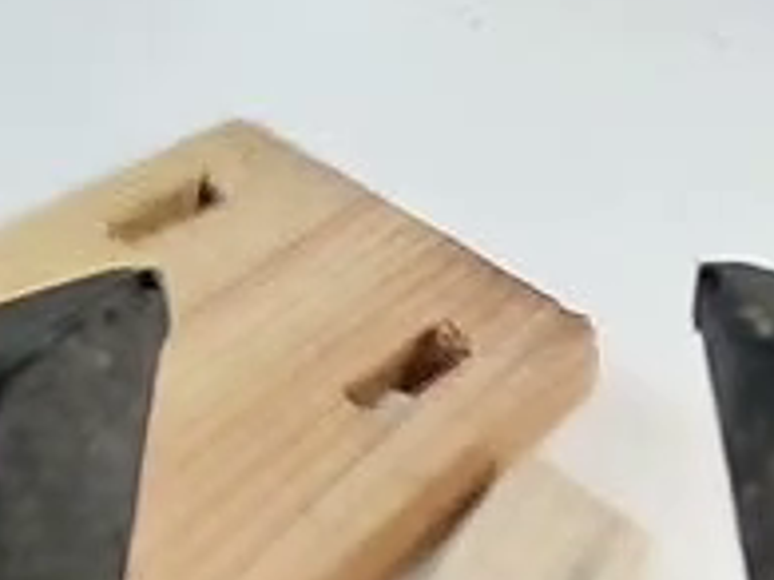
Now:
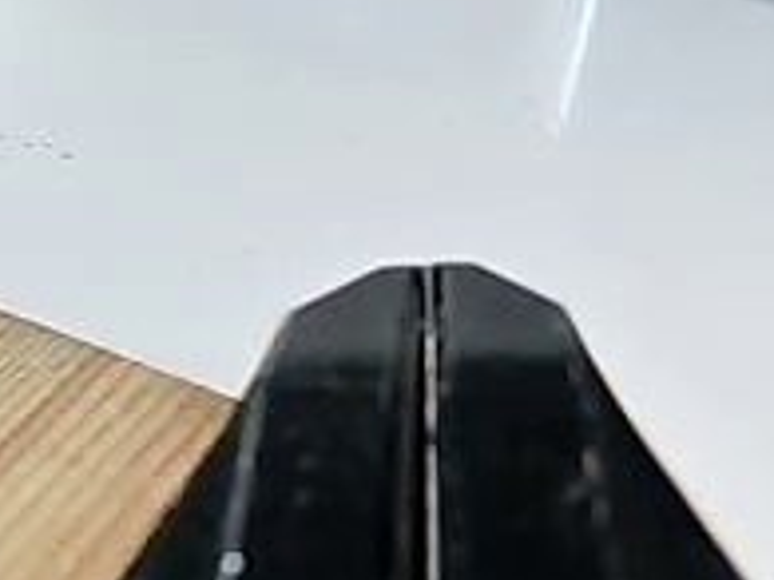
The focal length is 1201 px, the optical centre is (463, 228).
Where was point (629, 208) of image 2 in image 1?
out of view
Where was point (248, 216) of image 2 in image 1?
[619, 92]
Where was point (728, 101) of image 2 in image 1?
out of view
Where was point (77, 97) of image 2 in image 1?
out of view
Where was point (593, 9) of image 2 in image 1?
out of view
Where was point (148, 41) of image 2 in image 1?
out of view
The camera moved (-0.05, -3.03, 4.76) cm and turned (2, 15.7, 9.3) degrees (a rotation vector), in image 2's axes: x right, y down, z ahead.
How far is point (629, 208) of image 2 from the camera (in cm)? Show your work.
In image 1: out of view, so can't triangulate
Estimated depth: about 45.9 cm
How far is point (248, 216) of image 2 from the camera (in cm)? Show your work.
In image 1: (619, 92)
Lens distortion: small
With the camera's turn undone = (619, 92) rotated by (-2, -15.7, -9.3) degrees = (268, 137)
Parallax in y = 137 - 216 = -79 px
Pixels from centre = 137 - 228 = -91 px
Depth = (focal length * move down - pixels from centre * move ahead) / parallax = (1201 * (-3.03) - (-91) * 4.76) / (-79) = (-3639.03 - (-433.16)) / (-79) = -3205.87 / (-79) = 40.6 cm
